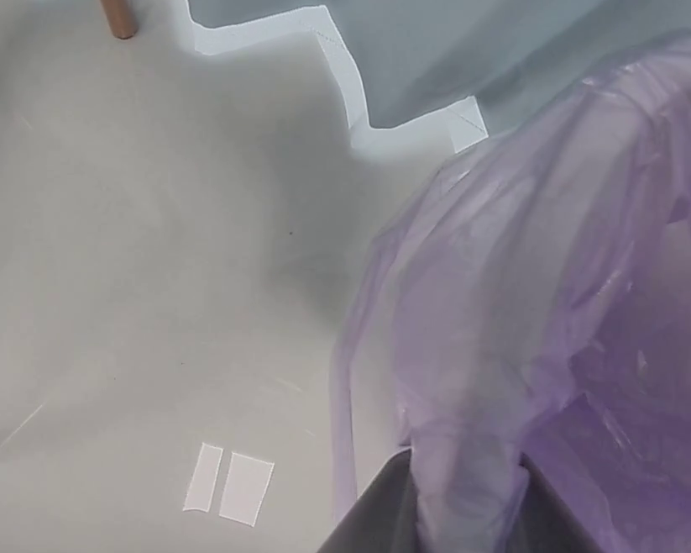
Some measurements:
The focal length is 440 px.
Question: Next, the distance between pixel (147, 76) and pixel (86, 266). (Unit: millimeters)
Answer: approximately 189 millimeters

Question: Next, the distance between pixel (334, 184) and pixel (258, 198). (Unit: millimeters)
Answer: approximately 80 millimeters

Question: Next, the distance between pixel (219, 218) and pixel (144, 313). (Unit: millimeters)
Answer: approximately 111 millimeters

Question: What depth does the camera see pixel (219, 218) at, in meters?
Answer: approximately 0.417 meters

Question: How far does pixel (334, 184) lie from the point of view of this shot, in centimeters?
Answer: approximately 45.1 centimeters

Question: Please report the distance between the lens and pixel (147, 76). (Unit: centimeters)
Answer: approximately 40.1 centimeters

